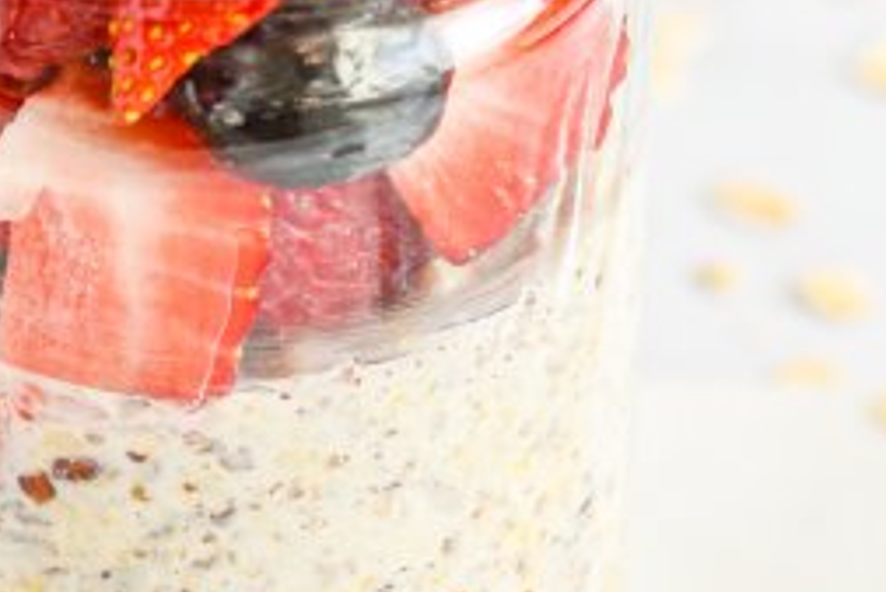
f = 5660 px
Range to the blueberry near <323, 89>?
43.4 centimetres
